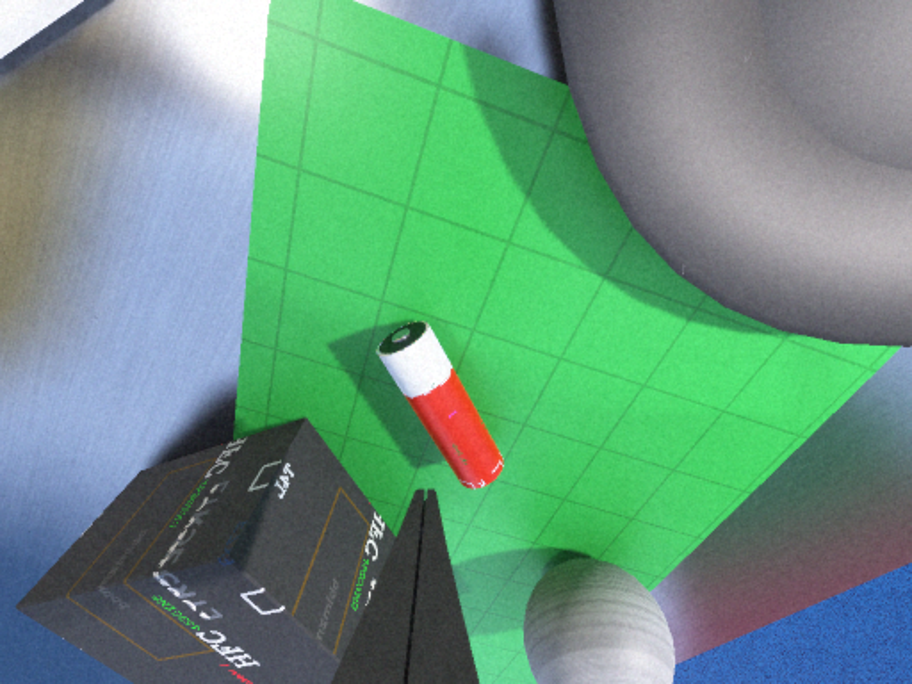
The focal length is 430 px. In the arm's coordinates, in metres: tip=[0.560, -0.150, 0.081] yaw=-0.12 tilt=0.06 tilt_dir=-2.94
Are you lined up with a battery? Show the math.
Battery: at (440, 403)
Where the gripper would land: (440, 404)
Offset right in the picture ≈ 0.000 m
Offset up in the picture ≈ 0.001 m
Picture right, in the arm's axes = (cos(yaw), sin(yaw)) = (cos(-0.12), sin(-0.12)) = (0.993, -0.120)
Picture up, in the arm's axes = (-sin(yaw), cos(yaw)) = (0.120, 0.993)
Move = offset right × picture right + offset up × picture up = 0.000 × (0.993, -0.120) + 0.001 × (0.120, 0.993) = (0.000, 0.001) m
Target = tip + move = (0.560, -0.150) + (0.000, 0.001) = (0.560, -0.149) m
Distance to move = √(0.000² + 0.001²) = 0.001 m
Lined up (within 0.02 m)? 0.001 < 0.02, so yes
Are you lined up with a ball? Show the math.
Ball: at (595, 627)
Where the gripper would land: (440, 404)
Offset right in the picture ≈ 0.064 m
Offset up in the picture ≈ -0.094 m
Picture right, in the arm's axes = (cos(yaw), sin(yaw)) = (cos(-0.12), sin(-0.12)) = (0.993, -0.120)
Picture up, in the arm's axes = (-sin(yaw), cos(yaw)) = (0.120, 0.993)
Move = offset right × picture right + offset up × picture up = 0.064 × (0.993, -0.120) + (-0.094) × (0.120, 0.993) = (0.052, -0.101) m
Target = tip + move = (0.560, -0.150) + (0.052, -0.101) = (0.612, -0.251) m
Distance to move = √(0.052² + (-0.101)²) = 0.114 m
Lined up (within 0.02 m)? 0.114 ≥ 0.02, so no
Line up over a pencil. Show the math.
Pencil: at (27, 20)
Where the gripper would land: (440, 404)
Offset right in the picture ≈ -0.109 m
Offset up in the picture ≈ 0.115 m
Picture right, in the arm's axes = (cos(yaw), sin(yaw)) = (cos(-0.12), sin(-0.12)) = (0.993, -0.120)
Picture up, in the arm's axes = (-sin(yaw), cos(yaw)) = (0.120, 0.993)
Move = offset right × picture right + offset up × picture up = -0.109 × (0.993, -0.120) + 0.115 × (0.120, 0.993) = (-0.094, 0.127) m
Target = tip + move = (0.560, -0.150) + (-0.094, 0.127) = (0.466, -0.023) m
Distance to move = √((-0.094)² + 0.127²) = 0.158 m
Lined up already (within 0.02 m)? 0.158 ≥ 0.02, so no
